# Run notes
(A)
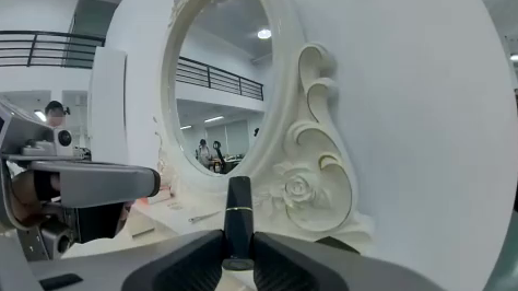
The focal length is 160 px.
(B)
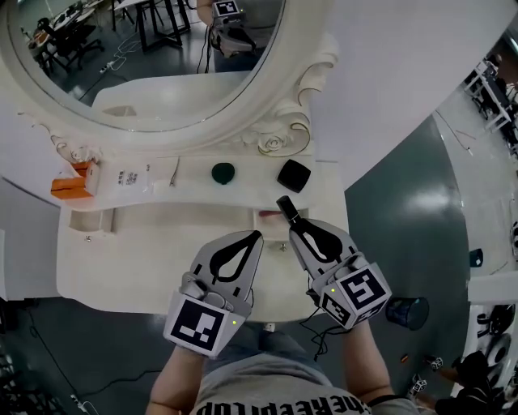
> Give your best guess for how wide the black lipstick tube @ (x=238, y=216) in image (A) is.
Approximately 2.0cm.
